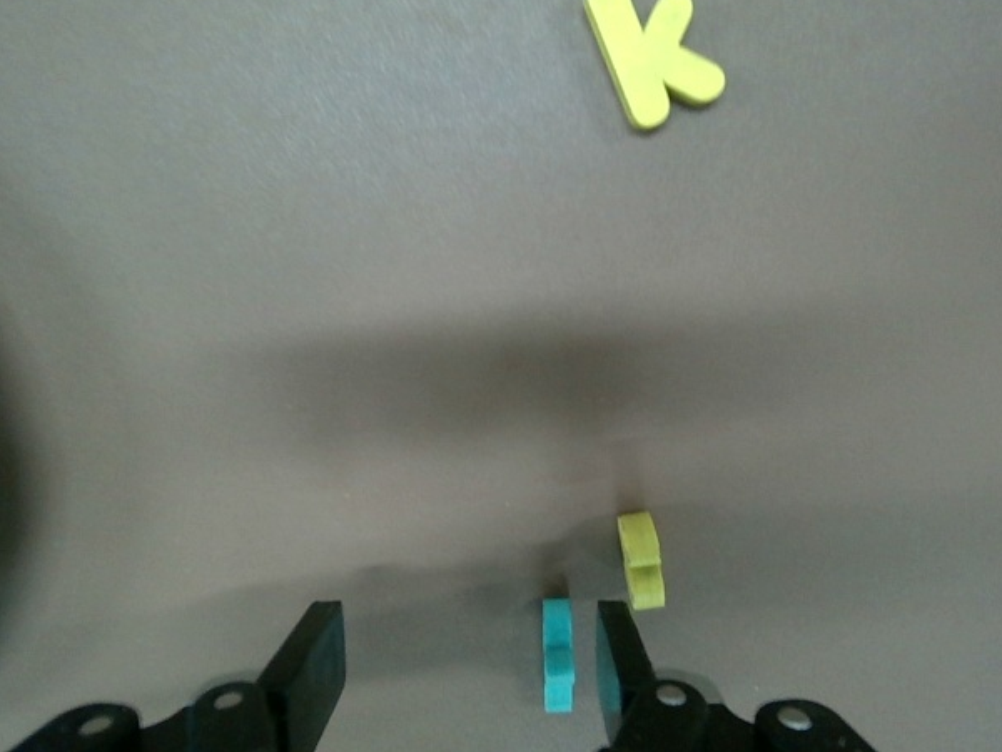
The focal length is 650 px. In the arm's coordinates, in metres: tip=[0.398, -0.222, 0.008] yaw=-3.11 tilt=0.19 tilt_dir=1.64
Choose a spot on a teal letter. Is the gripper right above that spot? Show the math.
Teal letter: at (555, 657)
Where the gripper would land: (472, 591)
Error right in the picture: about 0.023 m
Error up in the picture: about -0.016 m
Picture right, in the arm's axes = (cos(yaw), sin(yaw)) = (cos(-3.11), sin(-3.11)) = (-1.000, -0.032)
Picture up, in the arm's axes = (-sin(yaw), cos(yaw)) = (0.032, -1.000)
Move = error right * picture right + error up * picture up = 0.023 * (-1.000, -0.032) + (-0.016) * (0.032, -1.000) = (-0.024, 0.015) m
Goal = tip + move = (0.398, -0.222) + (-0.024, 0.015) = (0.374, -0.207) m
Length of the move = sqrt((-0.024)^2 + 0.015^2) = 0.028 m
Lined up (within 0.02 m)? 0.028 >= 0.02, so no
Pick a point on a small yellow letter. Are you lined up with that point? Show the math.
Small yellow letter: at (638, 560)
Where the gripper would land: (472, 591)
Error right in the picture: about 0.044 m
Error up in the picture: about 0.018 m
Picture right, in the arm's axes = (cos(yaw), sin(yaw)) = (cos(-3.11), sin(-3.11)) = (-1.000, -0.032)
Picture up, in the arm's axes = (-sin(yaw), cos(yaw)) = (0.032, -1.000)
Move = error right * picture right + error up * picture up = 0.044 * (-1.000, -0.032) + 0.018 * (0.032, -1.000) = (-0.043, -0.019) m
Goal = tip + move = (0.398, -0.222) + (-0.043, -0.019) = (0.355, -0.241) m
Length of the move = sqrt((-0.043)^2 + (-0.019)^2) = 0.047 m
Lined up (within 0.02 m)? 0.047 >= 0.02, so no
